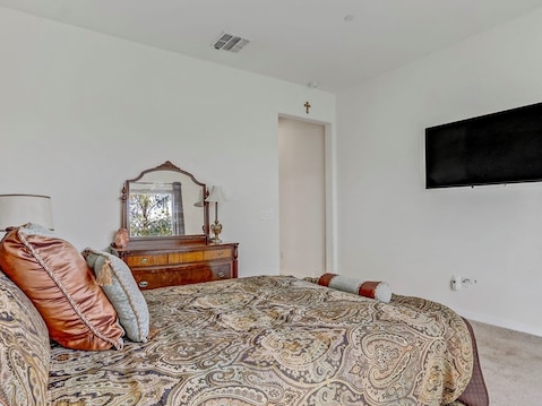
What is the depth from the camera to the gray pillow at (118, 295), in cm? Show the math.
Edge pixels: (96, 250), (145, 342)
True size parallel to the image plane ≈ 38.3 cm
Size in pixels = √((145 − 96)² + (342 − 250)²) = 104 px
Focal length ≈ 350 px
Distance from the camera = focal length × true size / size in pixels = 350 × 38.3 / 104 = 128.9 cm
